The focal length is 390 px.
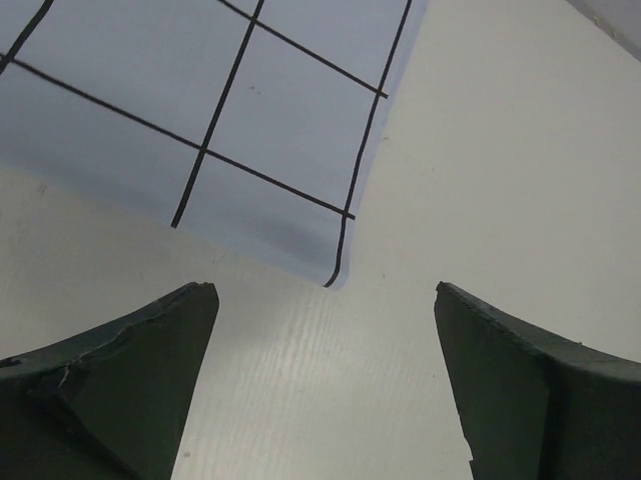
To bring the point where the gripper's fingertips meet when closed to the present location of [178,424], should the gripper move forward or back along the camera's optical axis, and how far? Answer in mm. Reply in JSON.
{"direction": "back", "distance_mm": 31}

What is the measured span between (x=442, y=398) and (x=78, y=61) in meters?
0.282

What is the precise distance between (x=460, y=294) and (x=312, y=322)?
11.6 centimetres

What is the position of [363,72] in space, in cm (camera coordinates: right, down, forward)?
(2.5, -10.4, 23.6)

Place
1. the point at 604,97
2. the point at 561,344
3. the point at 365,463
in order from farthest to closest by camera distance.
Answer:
the point at 604,97, the point at 365,463, the point at 561,344

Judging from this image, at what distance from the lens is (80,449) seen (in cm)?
7.2

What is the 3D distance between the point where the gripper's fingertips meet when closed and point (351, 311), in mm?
91

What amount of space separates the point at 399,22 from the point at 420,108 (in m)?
0.055

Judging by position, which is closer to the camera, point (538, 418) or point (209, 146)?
point (538, 418)

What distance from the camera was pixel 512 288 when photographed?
0.286 metres

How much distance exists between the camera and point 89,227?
184mm

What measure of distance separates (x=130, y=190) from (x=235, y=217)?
52mm

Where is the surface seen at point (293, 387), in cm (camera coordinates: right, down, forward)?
(-1.5, 8.1, 22.1)

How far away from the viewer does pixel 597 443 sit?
0.198 feet

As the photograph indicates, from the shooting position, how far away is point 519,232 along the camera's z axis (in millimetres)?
290

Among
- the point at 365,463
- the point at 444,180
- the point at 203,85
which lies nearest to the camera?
the point at 203,85

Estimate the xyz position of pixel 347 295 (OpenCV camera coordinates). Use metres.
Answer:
(0.016, 0.031, 0.235)

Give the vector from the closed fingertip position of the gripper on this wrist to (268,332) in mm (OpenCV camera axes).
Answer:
(-29, 31, 67)

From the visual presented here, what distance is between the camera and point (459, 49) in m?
0.270

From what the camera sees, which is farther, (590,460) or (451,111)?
(451,111)

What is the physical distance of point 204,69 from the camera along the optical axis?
0.657 feet

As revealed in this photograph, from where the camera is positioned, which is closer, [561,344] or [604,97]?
[561,344]

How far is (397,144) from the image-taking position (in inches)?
9.81

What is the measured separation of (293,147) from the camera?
21.7 cm

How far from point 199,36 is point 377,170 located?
123mm

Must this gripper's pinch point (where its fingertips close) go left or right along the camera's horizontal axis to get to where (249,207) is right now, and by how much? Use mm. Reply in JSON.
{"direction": "left", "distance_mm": 37}

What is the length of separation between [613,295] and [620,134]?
141 mm
